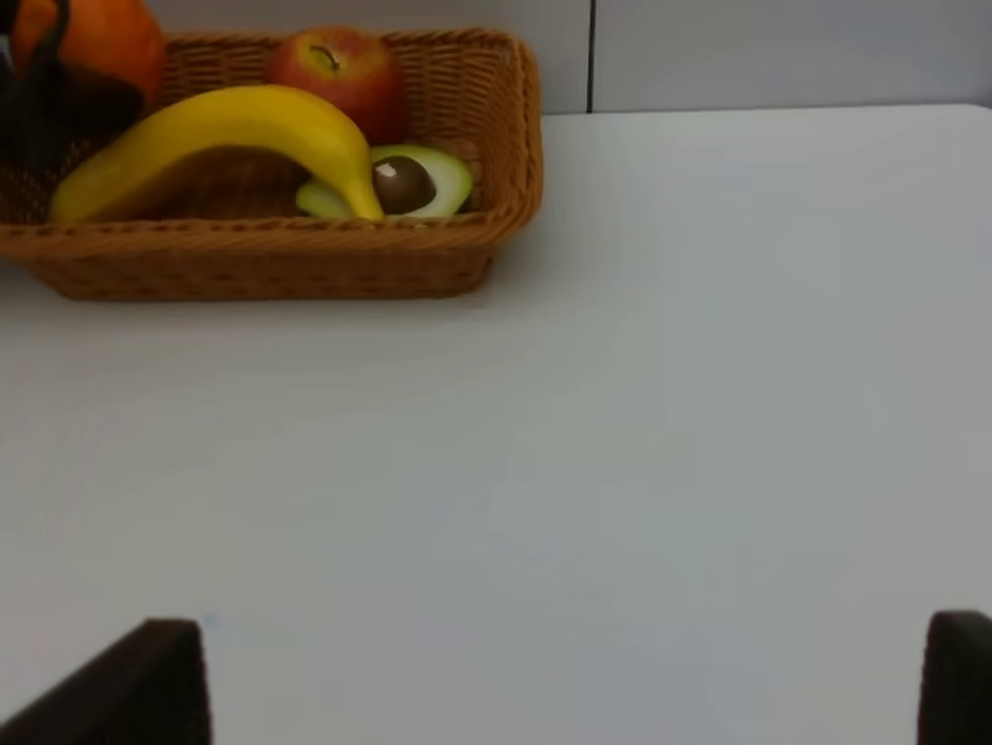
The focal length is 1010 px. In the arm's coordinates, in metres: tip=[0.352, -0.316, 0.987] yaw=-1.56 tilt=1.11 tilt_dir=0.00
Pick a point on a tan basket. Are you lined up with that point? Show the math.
Tan basket: at (232, 239)
Spot straight below the gripper: below the image
Gap right in the image ≈ -0.131 m
Gap up in the image ≈ 0.294 m
Image right, in the arm's axes = (cos(yaw), sin(yaw)) = (cos(-1.56), sin(-1.56)) = (0.011, -1.000)
Image up, in the arm's axes = (-sin(yaw), cos(yaw)) = (1.000, 0.011)
Move = gap right · image right + gap up · image up = -0.131 · (0.011, -1.000) + 0.294 · (1.000, 0.011) = (0.293, 0.134) m
Goal = tip + move = (0.352, -0.316) + (0.293, 0.134) = (0.645, -0.182) m
Distance to move = √(0.293² + 0.134²) = 0.322 m
Lined up (within 0.02 m)? 0.322 ≥ 0.02, so no
